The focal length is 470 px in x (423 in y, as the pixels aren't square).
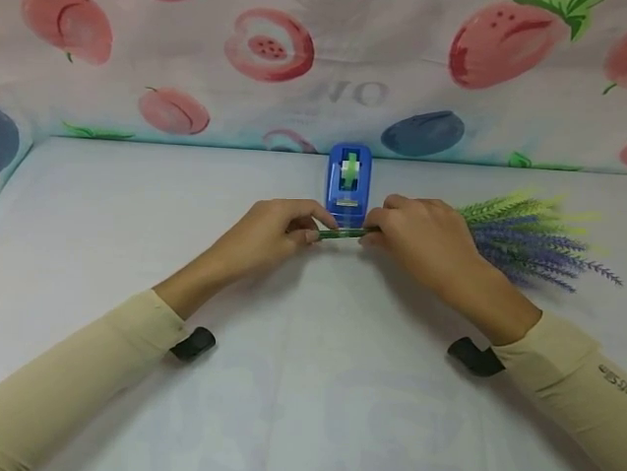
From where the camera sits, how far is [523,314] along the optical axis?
403 millimetres

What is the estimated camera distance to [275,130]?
2.105 feet

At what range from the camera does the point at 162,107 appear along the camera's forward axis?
0.605 meters

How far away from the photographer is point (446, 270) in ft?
1.361

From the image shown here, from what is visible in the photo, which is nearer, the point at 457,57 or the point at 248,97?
the point at 457,57

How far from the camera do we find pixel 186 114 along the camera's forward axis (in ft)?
2.004

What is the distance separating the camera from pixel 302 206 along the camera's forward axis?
0.492 m

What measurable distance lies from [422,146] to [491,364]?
326 mm

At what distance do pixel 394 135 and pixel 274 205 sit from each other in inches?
8.99

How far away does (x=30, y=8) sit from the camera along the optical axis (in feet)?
1.540

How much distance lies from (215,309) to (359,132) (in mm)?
308

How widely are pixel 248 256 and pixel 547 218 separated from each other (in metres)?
0.325

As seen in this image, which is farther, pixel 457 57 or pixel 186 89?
pixel 186 89

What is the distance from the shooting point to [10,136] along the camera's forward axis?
616 millimetres

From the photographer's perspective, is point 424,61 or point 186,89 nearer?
point 424,61

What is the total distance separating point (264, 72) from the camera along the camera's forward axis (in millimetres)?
533

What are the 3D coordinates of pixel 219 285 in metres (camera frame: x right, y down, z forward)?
(-0.088, 0.052, 0.439)

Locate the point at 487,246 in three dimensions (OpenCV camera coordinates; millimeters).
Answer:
(175, 12, 493)

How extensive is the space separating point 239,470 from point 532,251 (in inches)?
14.24

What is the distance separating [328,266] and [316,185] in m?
0.132

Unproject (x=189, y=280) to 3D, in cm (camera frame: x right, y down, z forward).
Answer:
(-11.2, 4.5, 42.3)
